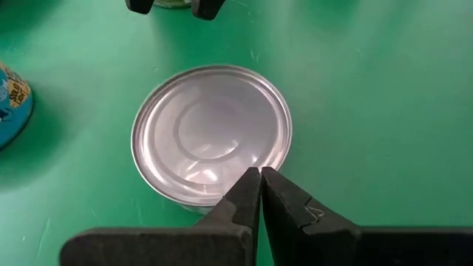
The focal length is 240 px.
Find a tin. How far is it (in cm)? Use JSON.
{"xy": [212, 125], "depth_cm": 13.2}
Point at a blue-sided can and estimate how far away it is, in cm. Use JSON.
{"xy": [15, 91], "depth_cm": 16.5}
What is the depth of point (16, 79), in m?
0.170
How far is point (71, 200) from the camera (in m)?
0.145
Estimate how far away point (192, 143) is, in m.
0.129
